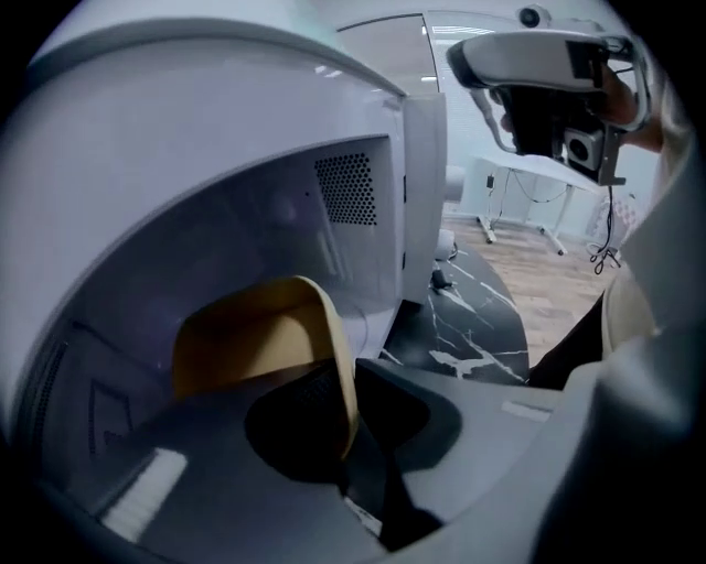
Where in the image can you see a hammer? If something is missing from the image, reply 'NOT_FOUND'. NOT_FOUND
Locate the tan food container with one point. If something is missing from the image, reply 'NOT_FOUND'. column 255, row 332
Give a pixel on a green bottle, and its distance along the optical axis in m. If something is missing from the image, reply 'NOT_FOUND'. NOT_FOUND
